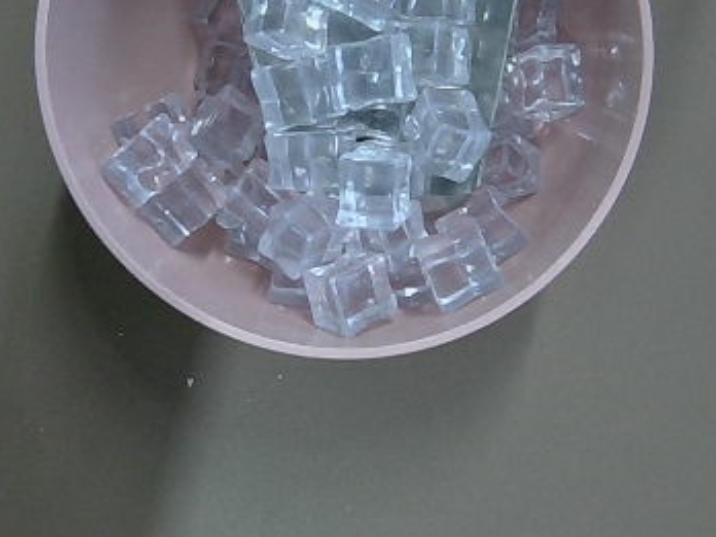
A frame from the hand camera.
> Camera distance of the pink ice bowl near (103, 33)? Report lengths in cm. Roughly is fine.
33 centimetres
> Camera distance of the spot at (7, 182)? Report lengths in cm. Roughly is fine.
39 centimetres
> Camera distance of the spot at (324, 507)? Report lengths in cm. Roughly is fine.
40 centimetres
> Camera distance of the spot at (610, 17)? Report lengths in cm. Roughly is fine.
33 centimetres
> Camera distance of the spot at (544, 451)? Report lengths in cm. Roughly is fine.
40 centimetres
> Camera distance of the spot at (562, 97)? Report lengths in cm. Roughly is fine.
35 centimetres
